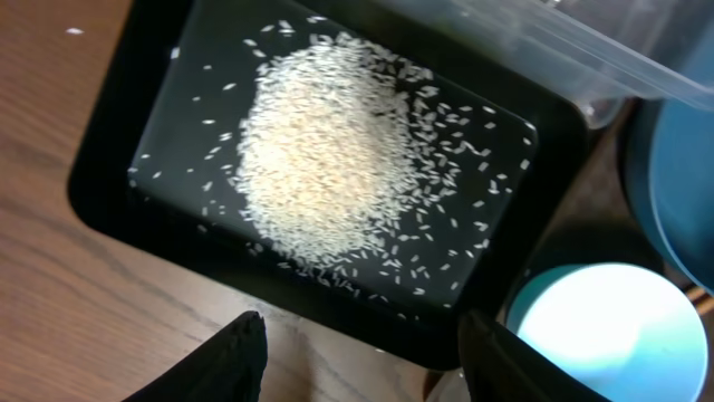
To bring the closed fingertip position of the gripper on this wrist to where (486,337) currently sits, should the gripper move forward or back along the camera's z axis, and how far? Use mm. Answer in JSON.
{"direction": "back", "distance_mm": 18}

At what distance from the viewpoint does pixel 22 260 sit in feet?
0.842

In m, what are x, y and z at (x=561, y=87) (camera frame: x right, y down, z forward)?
(0.124, -0.070, 0.221)

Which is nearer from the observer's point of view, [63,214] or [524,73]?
[524,73]

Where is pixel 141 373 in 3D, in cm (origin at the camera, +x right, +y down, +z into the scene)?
(-16.7, 13.1, 27.4)

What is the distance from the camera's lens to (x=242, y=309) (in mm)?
271

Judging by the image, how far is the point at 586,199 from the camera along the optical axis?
26.4 cm

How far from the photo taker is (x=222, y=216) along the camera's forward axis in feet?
0.835

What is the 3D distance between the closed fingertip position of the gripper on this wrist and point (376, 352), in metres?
0.203

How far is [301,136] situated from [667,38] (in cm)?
26.1

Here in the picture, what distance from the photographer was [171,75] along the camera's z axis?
23.9 cm

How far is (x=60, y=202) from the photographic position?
25.1cm

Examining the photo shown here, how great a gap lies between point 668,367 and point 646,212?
0.365 ft

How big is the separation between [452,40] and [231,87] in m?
0.144

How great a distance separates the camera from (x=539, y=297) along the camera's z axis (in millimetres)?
235

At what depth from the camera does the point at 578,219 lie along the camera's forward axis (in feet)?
0.873

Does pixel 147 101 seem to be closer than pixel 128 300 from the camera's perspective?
Yes

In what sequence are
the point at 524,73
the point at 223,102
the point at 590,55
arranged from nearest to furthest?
the point at 590,55
the point at 524,73
the point at 223,102

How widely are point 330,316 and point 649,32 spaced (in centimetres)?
29.1

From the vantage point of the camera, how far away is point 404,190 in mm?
256

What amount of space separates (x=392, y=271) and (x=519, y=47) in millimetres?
165

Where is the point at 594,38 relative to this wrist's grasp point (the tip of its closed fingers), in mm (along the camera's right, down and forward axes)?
(98, -102, 54)

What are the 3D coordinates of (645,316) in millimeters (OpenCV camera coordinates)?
(204, 82, 256)

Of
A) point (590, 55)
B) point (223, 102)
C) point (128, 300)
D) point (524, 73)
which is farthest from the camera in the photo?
point (128, 300)

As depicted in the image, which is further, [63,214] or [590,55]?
[63,214]

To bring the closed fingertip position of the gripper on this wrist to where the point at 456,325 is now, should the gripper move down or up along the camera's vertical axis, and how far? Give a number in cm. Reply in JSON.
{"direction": "down", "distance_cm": 5.7}

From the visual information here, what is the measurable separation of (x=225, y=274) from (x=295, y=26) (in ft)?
0.549
